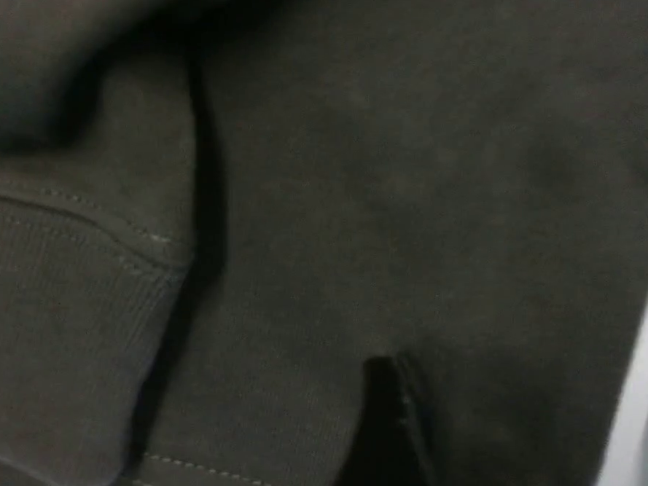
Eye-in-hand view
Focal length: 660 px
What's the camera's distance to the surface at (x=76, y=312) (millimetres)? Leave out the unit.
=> 128
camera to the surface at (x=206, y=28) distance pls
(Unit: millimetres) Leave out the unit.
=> 122
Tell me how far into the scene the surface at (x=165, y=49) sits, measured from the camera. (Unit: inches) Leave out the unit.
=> 4.8
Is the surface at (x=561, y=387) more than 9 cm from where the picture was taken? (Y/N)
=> Y
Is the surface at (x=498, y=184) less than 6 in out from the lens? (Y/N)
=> Y
